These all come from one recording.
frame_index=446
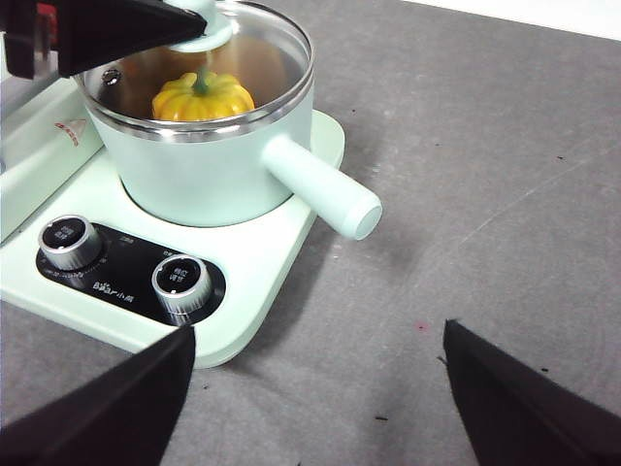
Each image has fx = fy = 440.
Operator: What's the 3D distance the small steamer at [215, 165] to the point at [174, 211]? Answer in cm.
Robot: 6.0 centimetres.
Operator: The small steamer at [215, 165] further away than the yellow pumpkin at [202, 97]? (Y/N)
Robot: N.
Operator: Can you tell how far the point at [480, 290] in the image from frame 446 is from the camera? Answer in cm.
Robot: 36.0 centimetres.
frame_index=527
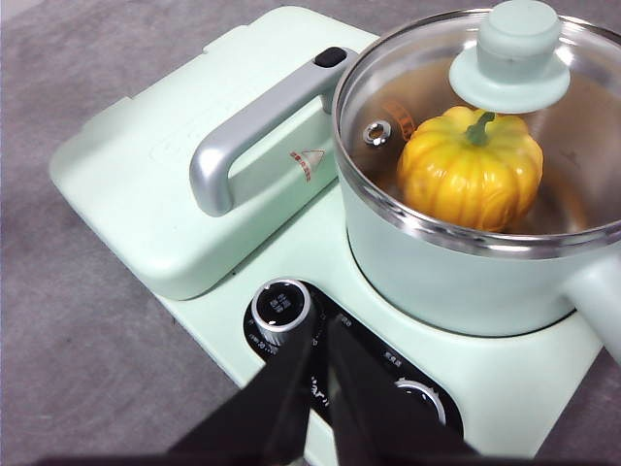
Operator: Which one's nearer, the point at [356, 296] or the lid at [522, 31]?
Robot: The lid at [522, 31].
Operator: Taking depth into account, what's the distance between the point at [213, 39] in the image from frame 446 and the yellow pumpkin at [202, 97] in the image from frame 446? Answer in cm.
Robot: 6.3 centimetres.
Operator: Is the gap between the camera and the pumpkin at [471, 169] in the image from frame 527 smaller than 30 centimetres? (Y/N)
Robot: Y.
